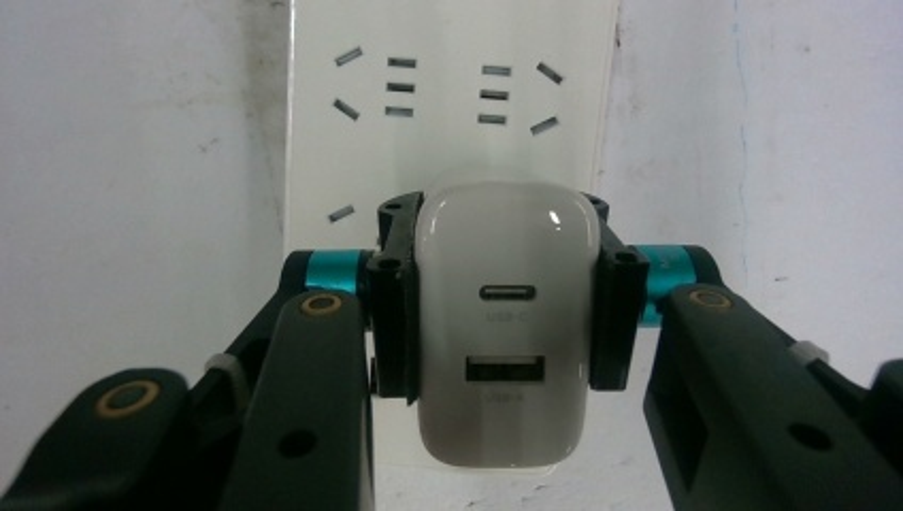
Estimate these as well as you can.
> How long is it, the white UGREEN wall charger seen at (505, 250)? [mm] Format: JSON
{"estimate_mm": 59}
